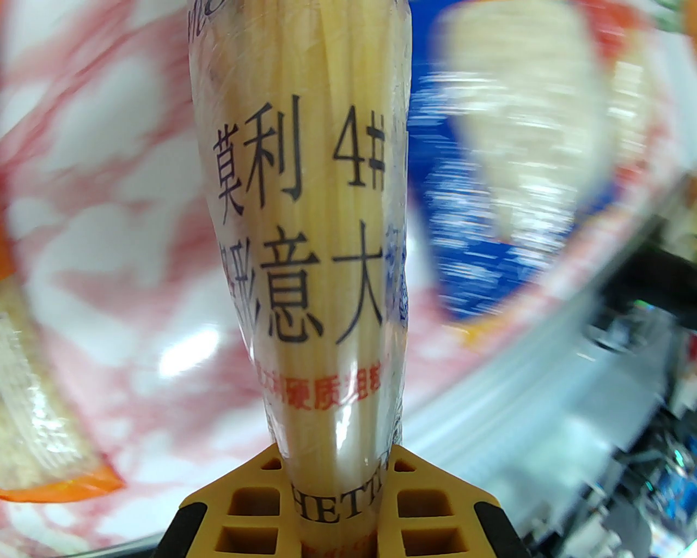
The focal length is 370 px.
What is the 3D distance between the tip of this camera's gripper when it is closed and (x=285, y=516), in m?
0.033

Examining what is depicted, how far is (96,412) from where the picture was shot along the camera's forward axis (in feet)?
0.476

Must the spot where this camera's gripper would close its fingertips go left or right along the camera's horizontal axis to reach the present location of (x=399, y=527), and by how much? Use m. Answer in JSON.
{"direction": "right", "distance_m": 0.017}

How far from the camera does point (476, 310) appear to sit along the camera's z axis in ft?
0.605

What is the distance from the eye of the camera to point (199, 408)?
0.543 feet

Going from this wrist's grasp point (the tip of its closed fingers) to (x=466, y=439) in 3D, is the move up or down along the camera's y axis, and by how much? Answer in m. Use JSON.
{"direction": "down", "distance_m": 0.077}

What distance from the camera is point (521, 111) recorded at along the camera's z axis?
14.8 centimetres

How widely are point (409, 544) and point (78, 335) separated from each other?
0.155 m

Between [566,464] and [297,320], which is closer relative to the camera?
[297,320]

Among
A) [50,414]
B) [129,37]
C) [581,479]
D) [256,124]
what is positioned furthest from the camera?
[581,479]

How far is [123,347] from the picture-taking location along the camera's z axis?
0.471 ft

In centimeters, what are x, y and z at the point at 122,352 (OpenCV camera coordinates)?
(-9.9, 3.2, 14.4)

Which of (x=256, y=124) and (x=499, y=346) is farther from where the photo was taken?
(x=499, y=346)

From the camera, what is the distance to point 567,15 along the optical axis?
4.97 inches

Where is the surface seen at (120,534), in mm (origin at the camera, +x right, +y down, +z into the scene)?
(-151, 175, 167)

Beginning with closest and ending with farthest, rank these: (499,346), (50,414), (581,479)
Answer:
1. (50,414)
2. (499,346)
3. (581,479)

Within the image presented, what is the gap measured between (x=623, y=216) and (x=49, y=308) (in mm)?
438

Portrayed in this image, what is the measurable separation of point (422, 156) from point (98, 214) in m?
0.140

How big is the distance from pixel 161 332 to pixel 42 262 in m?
0.066

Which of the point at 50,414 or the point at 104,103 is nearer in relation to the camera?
the point at 104,103

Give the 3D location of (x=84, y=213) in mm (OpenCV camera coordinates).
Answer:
(-105, -28, 122)

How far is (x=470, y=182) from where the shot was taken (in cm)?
15.6

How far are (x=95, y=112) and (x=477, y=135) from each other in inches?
6.53

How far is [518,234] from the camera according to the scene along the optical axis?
174mm

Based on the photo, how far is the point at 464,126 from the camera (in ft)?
0.474

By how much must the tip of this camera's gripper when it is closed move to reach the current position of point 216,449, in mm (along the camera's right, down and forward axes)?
(-60, 45, 84)

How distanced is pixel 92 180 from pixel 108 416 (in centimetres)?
11.4
